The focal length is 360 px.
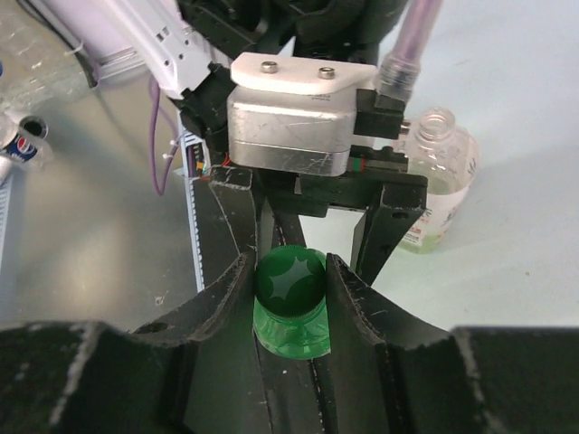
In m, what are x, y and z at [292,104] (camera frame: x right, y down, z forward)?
(0.000, -0.036, 0.110)

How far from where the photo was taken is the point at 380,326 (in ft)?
0.243

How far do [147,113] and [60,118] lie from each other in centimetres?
19.4

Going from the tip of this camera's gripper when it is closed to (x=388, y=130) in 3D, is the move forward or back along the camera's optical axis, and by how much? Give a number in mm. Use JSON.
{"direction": "back", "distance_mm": 32}

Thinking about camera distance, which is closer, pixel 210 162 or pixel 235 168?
pixel 235 168

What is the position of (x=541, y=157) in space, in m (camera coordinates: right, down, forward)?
(0.332, -0.082, 0.468)

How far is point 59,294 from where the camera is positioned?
0.534 meters

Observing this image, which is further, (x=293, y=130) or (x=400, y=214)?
(x=400, y=214)

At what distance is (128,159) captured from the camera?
61.1 centimetres

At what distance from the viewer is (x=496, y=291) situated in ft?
1.371

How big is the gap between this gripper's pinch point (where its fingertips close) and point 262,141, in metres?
0.055

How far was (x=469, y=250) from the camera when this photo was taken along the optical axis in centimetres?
44.2

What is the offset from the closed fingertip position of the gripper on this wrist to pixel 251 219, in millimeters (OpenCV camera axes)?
(-21, -17, 42)

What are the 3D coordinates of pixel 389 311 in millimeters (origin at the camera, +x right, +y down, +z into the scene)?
(23, 22, 84)

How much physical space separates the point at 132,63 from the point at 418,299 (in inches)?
26.97

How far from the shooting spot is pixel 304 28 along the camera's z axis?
7.13 inches

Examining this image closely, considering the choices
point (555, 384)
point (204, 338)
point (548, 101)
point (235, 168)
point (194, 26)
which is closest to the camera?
point (555, 384)

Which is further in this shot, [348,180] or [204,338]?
[348,180]

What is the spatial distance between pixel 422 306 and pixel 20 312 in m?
0.586

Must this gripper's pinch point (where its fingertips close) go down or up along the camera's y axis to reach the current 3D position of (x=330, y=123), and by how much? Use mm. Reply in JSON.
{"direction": "up", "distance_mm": 46}

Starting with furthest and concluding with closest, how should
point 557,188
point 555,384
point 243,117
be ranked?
point 557,188
point 243,117
point 555,384

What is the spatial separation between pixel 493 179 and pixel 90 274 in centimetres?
59.7

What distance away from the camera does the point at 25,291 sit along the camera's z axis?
0.547 meters

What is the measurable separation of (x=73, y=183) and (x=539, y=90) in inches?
29.88

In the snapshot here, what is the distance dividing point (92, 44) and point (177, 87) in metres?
0.423

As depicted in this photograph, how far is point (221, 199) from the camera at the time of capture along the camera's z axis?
7.09 inches

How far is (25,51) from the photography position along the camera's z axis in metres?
0.620
